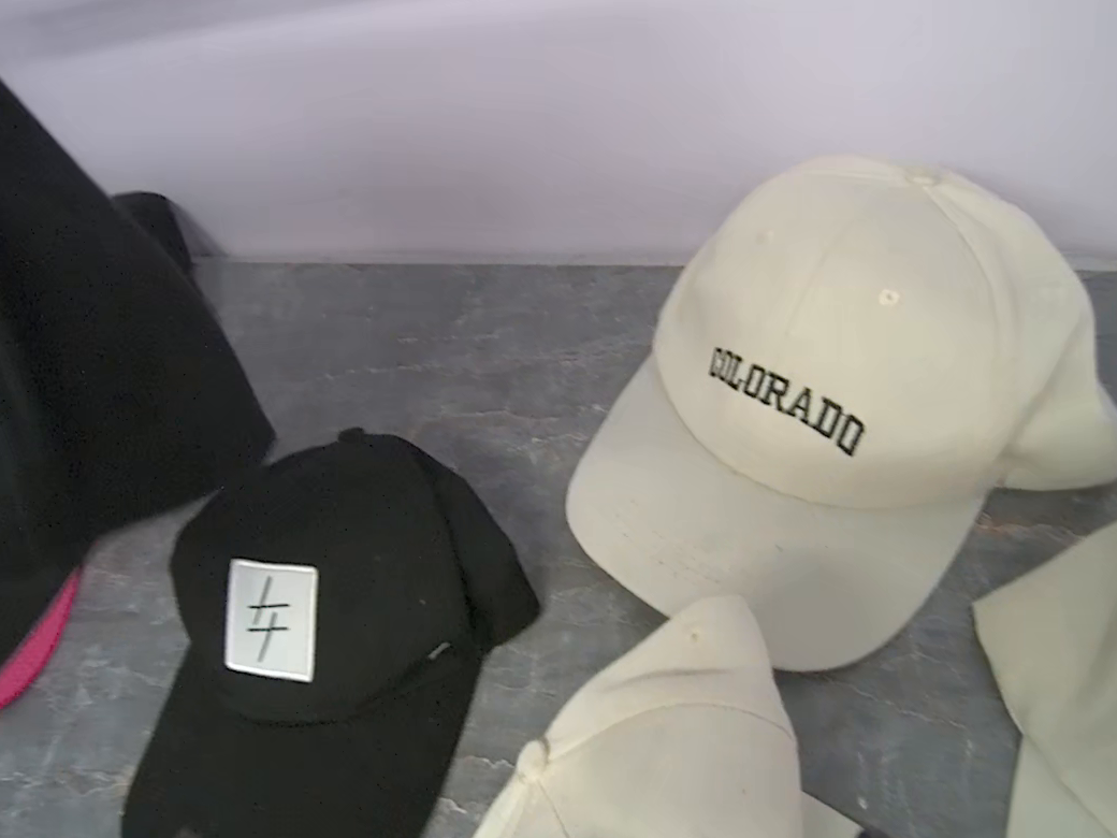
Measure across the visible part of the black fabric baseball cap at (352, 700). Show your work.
Physical span ~ 15.3 cm
Endpoints: (179, 610), (453, 754)
Apparent span = sqrt((453 - 179)**2 + (754 - 610)**2) = 310 px
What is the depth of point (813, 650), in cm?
29.3
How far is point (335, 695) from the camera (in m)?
0.325
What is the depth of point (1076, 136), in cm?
34.1
